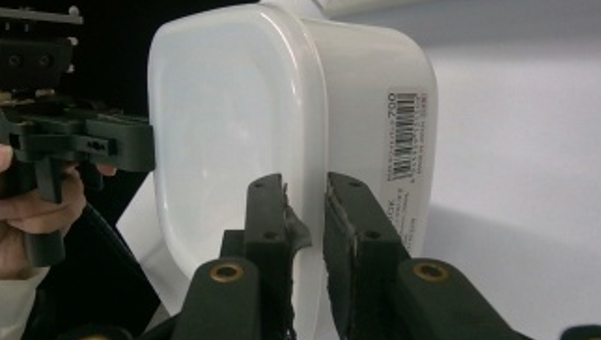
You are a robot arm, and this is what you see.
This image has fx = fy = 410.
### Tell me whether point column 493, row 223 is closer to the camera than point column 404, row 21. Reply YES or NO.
YES.

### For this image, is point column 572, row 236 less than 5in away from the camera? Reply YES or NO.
NO.

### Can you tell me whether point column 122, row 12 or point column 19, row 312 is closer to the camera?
point column 19, row 312

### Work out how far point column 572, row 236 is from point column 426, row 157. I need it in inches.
3

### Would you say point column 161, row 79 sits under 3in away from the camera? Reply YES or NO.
NO.

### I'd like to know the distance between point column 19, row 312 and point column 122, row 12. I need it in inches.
37

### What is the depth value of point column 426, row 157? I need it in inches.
6

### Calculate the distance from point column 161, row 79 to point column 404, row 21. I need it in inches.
8

